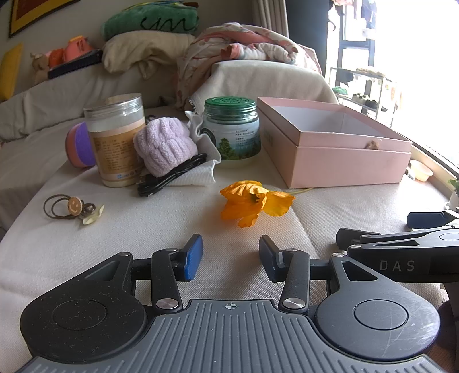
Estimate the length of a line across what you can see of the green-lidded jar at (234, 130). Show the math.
Actual span: about 6.6 cm
Opposite edges: (205, 133), (259, 129)
Apparent span = sqrt((259 - 205)^2 + (133 - 129)^2) = 54 px
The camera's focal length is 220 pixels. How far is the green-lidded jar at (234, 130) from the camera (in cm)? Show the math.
Depth = focal length * actual span / apparent span = 220 * 6.6 / 54 = 26.9 cm
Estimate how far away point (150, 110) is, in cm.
81.6
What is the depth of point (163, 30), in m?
0.749
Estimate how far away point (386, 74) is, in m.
1.423
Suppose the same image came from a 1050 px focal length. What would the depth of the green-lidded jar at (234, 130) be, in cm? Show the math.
Depth = focal length * actual span / apparent span = 1050 * 6.6 / 54 = 128.3 cm
